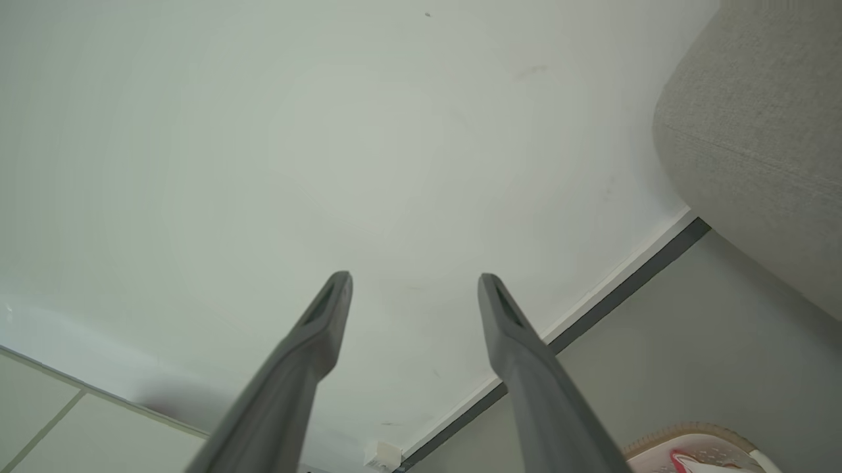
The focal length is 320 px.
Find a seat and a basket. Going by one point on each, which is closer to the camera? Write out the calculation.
Seat: at (756, 132), depth ≈ 22.4 cm
Basket: at (691, 433), depth ≈ 33.4 cm
Depths: 22.4 < 33.4
Closer to the camera: seat
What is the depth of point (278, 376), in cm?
7.1
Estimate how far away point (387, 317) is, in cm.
72.6
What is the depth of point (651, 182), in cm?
52.9
